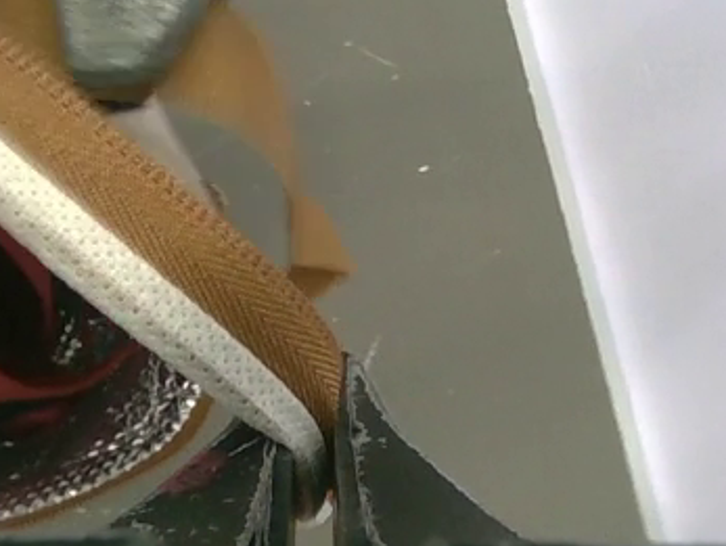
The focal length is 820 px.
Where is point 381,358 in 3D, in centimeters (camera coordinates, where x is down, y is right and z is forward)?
(5.1, 1.1, 48.7)

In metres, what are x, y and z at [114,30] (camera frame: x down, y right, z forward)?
(-0.037, -0.038, 0.122)

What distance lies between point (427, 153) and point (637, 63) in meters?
0.166

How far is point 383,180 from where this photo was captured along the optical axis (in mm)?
510

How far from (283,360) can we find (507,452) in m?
0.447

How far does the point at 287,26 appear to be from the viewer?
489 mm

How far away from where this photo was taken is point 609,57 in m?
0.586

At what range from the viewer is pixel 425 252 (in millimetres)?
520

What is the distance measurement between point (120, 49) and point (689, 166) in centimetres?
50.4

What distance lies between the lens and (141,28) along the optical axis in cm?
12.4

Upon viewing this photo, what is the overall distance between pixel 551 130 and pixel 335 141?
0.637 feet

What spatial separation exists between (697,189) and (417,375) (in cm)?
23.1

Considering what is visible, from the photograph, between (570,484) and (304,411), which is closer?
(304,411)

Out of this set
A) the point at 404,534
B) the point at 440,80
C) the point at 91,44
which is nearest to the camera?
the point at 404,534

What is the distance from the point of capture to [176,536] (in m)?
0.076

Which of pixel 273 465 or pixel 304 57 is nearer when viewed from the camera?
pixel 273 465

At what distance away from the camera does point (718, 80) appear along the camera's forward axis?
0.527 metres

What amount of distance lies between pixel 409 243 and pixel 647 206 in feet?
0.620

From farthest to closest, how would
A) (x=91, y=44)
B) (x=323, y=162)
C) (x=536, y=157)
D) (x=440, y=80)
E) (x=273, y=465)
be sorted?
(x=536, y=157) > (x=440, y=80) > (x=323, y=162) > (x=91, y=44) > (x=273, y=465)

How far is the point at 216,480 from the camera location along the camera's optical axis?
9.2 centimetres

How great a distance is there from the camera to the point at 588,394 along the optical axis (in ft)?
1.912

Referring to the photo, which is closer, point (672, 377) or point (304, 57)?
point (304, 57)

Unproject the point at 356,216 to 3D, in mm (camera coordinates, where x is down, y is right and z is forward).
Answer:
(-34, -4, 494)
